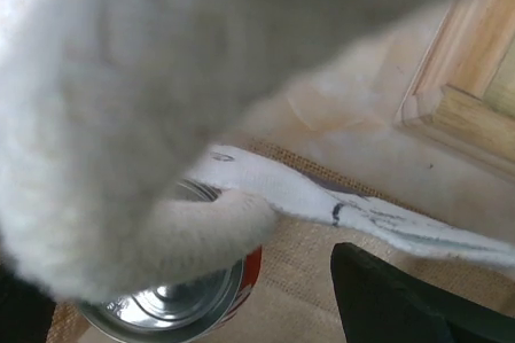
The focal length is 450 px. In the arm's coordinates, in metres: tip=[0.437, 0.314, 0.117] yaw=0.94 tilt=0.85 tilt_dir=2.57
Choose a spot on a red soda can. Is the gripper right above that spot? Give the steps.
Red soda can: pixel (176, 303)
Going straight down, the gripper lands at: (198, 247)
Offset right in the picture ≈ -0.006 m
Offset up in the picture ≈ -0.014 m
Picture right, in the arm's axes = (cos(yaw), sin(yaw)) = (cos(0.94), sin(0.94)) = (0.590, 0.808)
Picture up, in the arm's axes = (-sin(yaw), cos(yaw)) = (-0.808, 0.590)
Move = offset right × picture right + offset up × picture up = -0.006 × (0.590, 0.808) + (-0.014) × (-0.808, 0.590) = (0.008, -0.013) m
New position = tip + move = (0.437, 0.314) + (0.008, -0.013) = (0.445, 0.301) m
Length of the move = √(0.008² + (-0.013)²) = 0.015 m
Lined up (within 0.02 m)? 0.015 < 0.02, so yes
